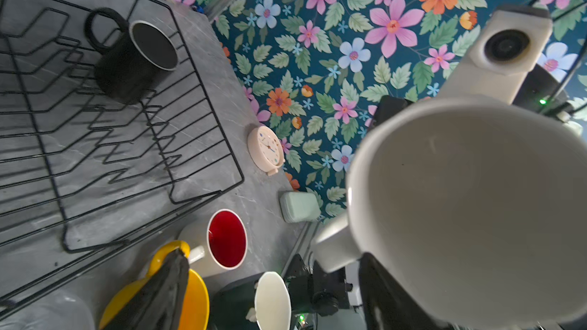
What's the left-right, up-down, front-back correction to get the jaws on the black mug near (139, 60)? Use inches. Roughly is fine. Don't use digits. seven inches left, one inch up, eleven inches forward
